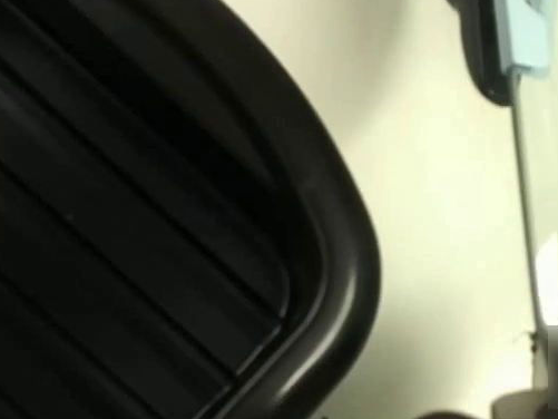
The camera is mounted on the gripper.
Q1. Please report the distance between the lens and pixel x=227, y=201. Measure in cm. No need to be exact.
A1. about 20 cm

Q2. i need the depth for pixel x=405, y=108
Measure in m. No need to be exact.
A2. about 0.22 m

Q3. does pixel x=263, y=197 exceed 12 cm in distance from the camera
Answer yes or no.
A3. yes

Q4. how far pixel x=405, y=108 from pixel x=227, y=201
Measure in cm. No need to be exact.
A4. about 6 cm

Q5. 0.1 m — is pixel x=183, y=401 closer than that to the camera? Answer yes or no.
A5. no

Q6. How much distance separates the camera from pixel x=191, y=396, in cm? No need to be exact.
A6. about 19 cm

